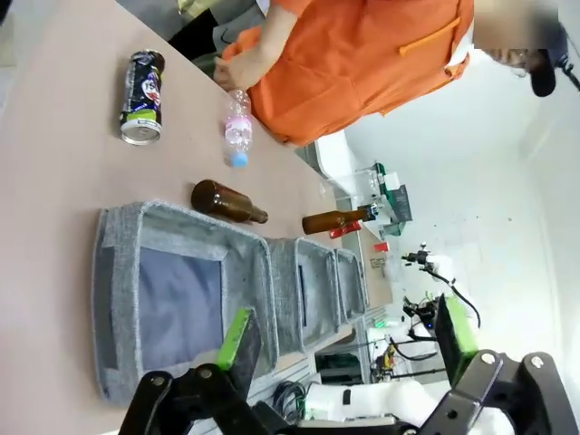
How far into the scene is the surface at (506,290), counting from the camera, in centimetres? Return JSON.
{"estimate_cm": 285.4}
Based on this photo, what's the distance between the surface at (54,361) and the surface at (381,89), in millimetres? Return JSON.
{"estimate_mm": 822}
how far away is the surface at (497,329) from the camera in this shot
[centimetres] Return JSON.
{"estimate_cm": 281.0}
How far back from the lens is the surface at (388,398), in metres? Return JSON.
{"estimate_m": 0.873}
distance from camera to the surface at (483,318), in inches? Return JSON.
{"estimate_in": 114.6}
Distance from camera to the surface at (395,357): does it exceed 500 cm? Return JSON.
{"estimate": false}
